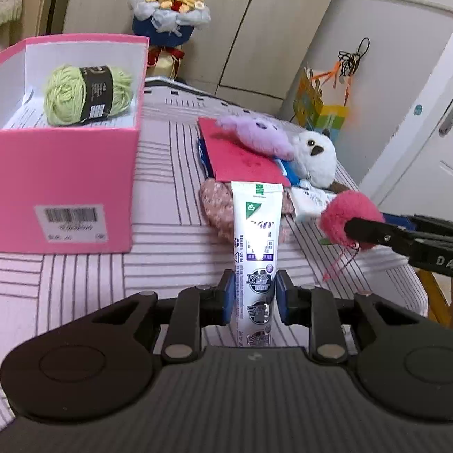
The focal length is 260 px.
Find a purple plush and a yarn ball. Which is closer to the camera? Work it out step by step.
Purple plush: pixel (259, 134), depth ≈ 30.9 cm
Yarn ball: pixel (350, 205), depth ≈ 21.3 cm
Comparison: 21.3 < 30.9
Closer to the camera: yarn ball
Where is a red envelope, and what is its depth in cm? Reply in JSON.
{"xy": [233, 162], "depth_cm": 29.7}
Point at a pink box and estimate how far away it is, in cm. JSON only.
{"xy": [50, 189], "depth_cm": 11.8}
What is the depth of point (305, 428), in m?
0.04
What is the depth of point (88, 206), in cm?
13.9
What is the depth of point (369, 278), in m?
0.29
